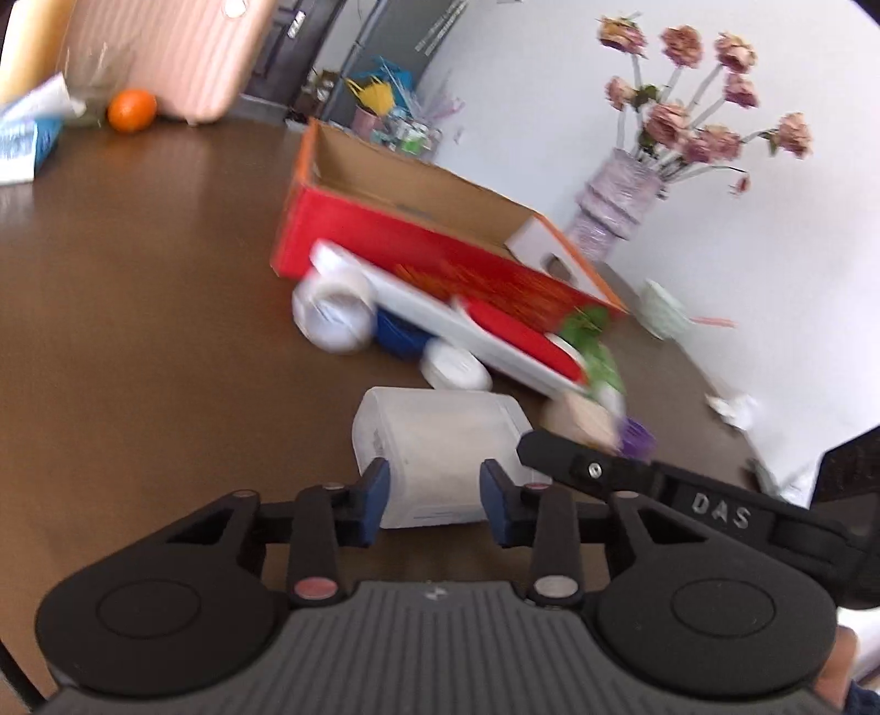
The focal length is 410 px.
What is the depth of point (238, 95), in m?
0.424
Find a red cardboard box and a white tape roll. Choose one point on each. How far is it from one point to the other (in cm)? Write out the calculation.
Red cardboard box: at (395, 229), depth ~ 27.3 cm
White tape roll: at (334, 306), depth ~ 23.3 cm
Gap in the image plane ~ 6.7 cm
Depth gap = 27.3 - 23.3 = 4.0 cm
Total distance = sqrt(gap in the image plane**2 + depth gap**2) = sqrt(6.7**2 + 4.0**2) = 7.8 cm
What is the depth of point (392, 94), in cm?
217.6
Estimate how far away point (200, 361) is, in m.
0.189
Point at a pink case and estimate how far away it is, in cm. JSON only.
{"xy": [206, 73], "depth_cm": 35.7}
